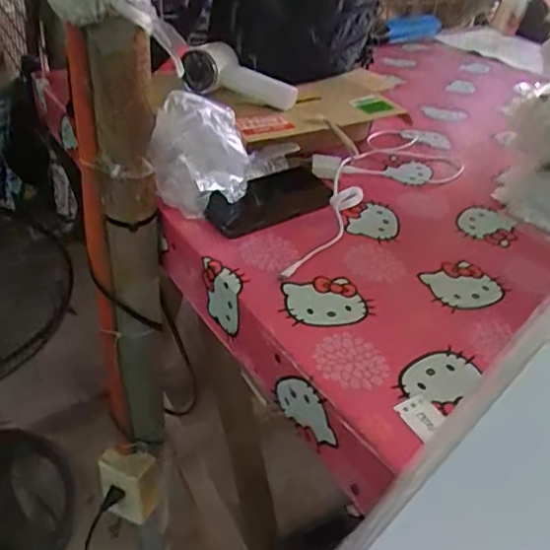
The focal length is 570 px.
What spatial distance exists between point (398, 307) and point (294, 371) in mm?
126

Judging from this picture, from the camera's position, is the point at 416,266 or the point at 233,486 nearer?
the point at 416,266

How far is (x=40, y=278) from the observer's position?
127.0 centimetres

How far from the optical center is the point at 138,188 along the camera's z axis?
632mm

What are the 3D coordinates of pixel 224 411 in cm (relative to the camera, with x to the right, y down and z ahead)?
(-10.3, 27.8, 116.8)

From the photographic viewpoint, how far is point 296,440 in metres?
1.380

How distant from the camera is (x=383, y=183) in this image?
76.9 centimetres

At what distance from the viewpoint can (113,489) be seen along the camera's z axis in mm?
854

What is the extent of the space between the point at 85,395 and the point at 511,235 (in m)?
1.170

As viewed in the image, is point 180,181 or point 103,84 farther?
point 180,181

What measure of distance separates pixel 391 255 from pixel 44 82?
765mm

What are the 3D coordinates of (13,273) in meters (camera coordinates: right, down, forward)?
(-0.566, -0.003, 1.240)

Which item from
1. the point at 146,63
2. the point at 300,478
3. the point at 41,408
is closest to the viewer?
the point at 146,63

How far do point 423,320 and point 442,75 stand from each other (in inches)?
34.81

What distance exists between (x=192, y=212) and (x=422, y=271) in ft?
0.871

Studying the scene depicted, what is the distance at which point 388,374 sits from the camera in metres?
0.495

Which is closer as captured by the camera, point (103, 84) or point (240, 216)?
point (103, 84)

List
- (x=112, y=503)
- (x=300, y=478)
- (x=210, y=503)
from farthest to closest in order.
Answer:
(x=300, y=478) → (x=210, y=503) → (x=112, y=503)

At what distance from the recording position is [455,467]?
0.356m

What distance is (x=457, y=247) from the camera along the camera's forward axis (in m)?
0.659

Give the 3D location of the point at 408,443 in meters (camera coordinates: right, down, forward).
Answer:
(0.104, 0.131, 0.447)

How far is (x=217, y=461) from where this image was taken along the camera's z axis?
1.192m

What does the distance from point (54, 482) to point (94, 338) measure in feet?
1.090
